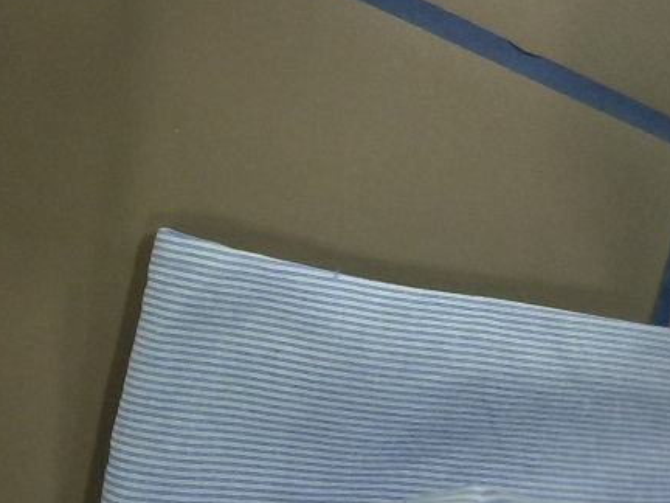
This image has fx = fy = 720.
**Question:** Pixel (368, 185) closer than 0.11 metres to the lens?
**Answer:** no

**Question:** distance pixel (500, 275) and pixel (369, 468)
Answer in meters. Roughly is fine.
**Answer:** 0.08 metres

**Question:** Pixel (369, 468) — depth (meters)? Roughly is fine.
**Answer:** 0.25 metres

